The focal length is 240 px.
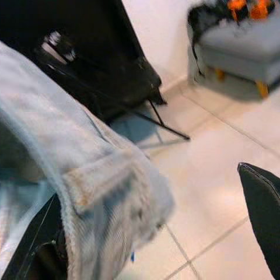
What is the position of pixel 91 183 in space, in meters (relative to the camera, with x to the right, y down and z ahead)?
(-0.015, 0.014, 0.074)

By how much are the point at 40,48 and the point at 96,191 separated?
39.57 inches

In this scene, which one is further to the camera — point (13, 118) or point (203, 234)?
point (203, 234)

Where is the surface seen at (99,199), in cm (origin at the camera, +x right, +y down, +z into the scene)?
(-1.3, 1.8, 7.4)

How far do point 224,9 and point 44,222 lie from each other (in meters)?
1.294

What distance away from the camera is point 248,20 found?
3.376 feet

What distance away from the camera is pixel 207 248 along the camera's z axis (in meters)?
0.826

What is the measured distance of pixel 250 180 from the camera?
9.9cm

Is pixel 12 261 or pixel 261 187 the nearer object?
pixel 12 261

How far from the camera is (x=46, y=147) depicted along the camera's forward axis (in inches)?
3.27

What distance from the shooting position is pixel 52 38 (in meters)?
0.976

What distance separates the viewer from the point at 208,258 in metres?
0.809

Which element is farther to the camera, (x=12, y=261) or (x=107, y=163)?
(x=107, y=163)

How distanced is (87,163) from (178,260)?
88.6 centimetres

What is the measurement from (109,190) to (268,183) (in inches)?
2.28

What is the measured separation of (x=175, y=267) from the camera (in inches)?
32.87

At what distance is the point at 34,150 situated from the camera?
0.075 meters
